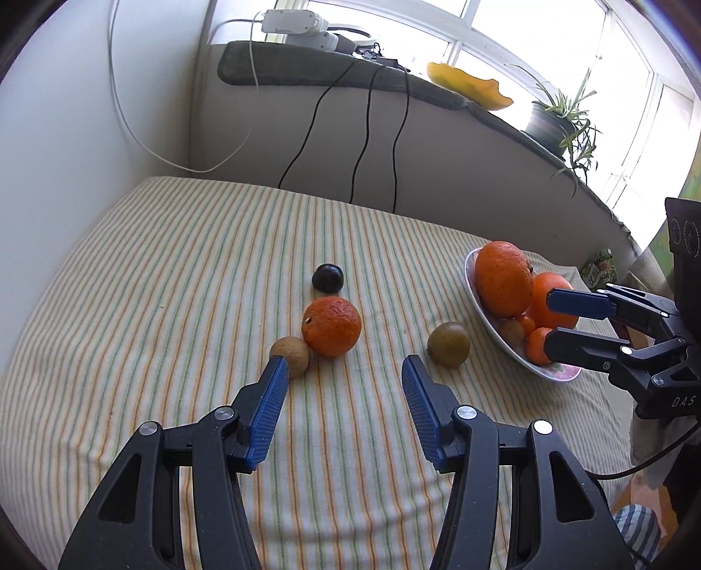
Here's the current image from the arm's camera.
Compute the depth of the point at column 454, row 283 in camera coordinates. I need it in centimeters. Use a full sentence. The point at column 454, row 283 sits 26.7 centimeters from the camera.
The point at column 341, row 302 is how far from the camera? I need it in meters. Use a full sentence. The distance from the camera to the point at column 341, row 302 is 0.164 meters.
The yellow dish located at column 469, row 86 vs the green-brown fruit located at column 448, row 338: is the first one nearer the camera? Nope
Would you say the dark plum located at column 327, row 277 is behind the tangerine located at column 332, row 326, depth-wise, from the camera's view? Yep
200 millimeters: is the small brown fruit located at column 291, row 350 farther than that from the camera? Nope
